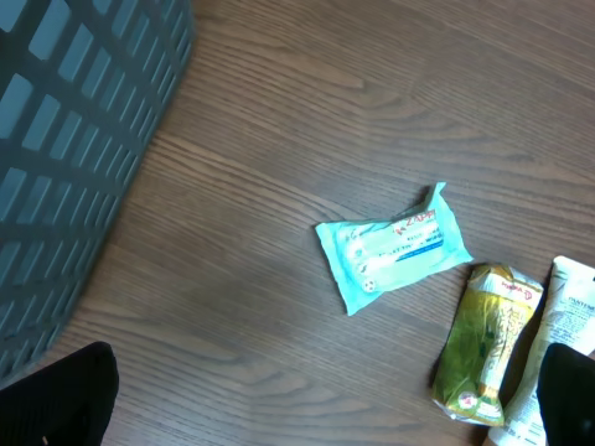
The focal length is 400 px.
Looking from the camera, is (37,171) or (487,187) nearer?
(37,171)

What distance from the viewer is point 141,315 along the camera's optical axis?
367mm

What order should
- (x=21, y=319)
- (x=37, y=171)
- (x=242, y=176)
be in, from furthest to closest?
(x=242, y=176)
(x=21, y=319)
(x=37, y=171)

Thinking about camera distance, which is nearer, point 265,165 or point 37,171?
point 37,171

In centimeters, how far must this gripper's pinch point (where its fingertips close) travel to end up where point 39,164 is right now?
18.3

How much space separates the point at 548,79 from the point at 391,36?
0.168 m

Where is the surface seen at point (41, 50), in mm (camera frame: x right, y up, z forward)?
(-105, 71, 170)

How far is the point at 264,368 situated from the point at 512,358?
0.772 ft

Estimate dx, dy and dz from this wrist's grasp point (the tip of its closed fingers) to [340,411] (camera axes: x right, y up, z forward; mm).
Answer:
(35, -140, 271)

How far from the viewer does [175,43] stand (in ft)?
1.025

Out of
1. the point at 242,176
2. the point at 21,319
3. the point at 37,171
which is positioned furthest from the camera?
the point at 242,176

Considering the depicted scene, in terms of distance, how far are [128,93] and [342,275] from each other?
8.50 inches

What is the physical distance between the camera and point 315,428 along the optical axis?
36.5cm

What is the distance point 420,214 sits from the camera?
34.6cm

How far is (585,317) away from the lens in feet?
1.113

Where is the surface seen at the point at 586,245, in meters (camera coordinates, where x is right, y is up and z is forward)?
(0.289, -0.023, 0.382)

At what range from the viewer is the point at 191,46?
35.5cm

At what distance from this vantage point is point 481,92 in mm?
389

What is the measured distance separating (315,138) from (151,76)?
0.496ft

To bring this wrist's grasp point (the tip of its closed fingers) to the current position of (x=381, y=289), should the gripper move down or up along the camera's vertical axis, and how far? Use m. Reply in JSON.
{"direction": "down", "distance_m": 0.024}

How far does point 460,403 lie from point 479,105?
0.910ft

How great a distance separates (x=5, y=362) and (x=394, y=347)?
29.7 centimetres

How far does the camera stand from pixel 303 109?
382mm

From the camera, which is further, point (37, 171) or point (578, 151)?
point (578, 151)

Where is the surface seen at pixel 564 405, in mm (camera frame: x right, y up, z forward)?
(52, -36, 75)

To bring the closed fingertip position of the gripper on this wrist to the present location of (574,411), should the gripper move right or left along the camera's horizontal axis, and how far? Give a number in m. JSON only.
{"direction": "right", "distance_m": 0.047}

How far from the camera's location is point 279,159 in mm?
378
